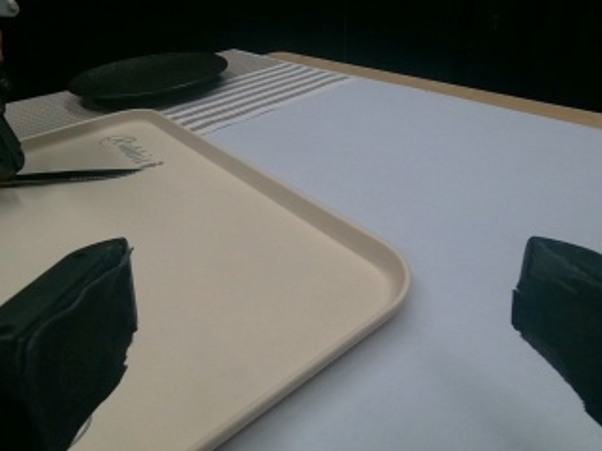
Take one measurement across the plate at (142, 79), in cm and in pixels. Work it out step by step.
Physical size ≈ 20.1 cm
Edges: (70, 90), (226, 64)
Size in the image = √((226 - 70)² + (90 - 64)²) = 158 px
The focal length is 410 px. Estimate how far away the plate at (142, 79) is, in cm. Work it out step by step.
Distance from the camera = focal length · physical size / size in the image = 410 · 20.1 / 158 = 52.2 cm
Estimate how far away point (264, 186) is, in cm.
29.3
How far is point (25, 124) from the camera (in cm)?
47.5
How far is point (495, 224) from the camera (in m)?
0.25
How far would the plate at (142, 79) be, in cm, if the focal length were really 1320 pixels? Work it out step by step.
Distance from the camera = focal length · physical size / size in the image = 1320 · 20.1 / 158 = 167.9 cm
